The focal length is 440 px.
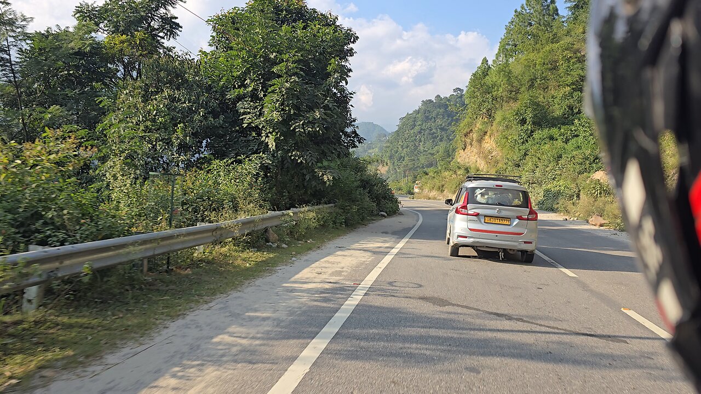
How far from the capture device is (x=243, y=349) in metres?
4.18

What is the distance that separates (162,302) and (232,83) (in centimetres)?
964

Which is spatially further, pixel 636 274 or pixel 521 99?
pixel 521 99

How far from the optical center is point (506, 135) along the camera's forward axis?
50.1 meters

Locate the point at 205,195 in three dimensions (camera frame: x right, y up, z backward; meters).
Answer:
(-3.30, 0.04, -10.01)

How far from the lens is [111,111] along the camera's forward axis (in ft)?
45.3

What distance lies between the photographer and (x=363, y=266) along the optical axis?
856 centimetres

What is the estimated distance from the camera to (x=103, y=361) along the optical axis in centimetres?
380

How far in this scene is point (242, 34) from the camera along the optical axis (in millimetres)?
13242

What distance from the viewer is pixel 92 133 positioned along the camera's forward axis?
13500 mm

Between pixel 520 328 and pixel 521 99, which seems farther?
pixel 521 99

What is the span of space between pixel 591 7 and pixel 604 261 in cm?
1048

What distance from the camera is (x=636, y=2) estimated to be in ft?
3.43

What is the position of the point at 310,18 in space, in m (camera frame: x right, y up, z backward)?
(-1.49, 6.71, -16.55)

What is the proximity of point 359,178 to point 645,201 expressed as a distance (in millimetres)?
21972

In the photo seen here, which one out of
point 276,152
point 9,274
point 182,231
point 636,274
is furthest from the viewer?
point 276,152

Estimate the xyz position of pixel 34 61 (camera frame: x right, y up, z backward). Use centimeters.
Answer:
(-1212, 520, -1686)

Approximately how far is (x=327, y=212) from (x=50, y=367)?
1133 centimetres

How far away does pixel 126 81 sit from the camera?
14.9 m

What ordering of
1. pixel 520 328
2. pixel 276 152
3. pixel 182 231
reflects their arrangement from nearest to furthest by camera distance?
pixel 520 328, pixel 182 231, pixel 276 152

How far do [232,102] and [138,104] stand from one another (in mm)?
2750

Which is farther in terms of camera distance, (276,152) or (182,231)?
(276,152)

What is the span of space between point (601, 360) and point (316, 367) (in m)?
2.68
